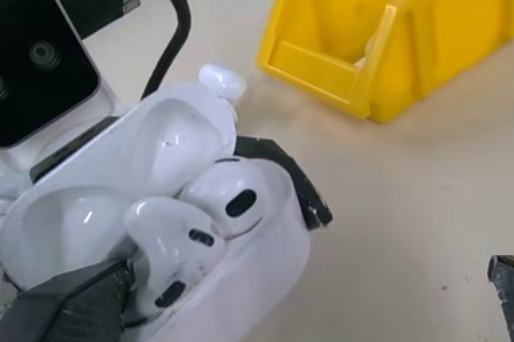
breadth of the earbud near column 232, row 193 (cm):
1.6
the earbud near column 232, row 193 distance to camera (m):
0.113
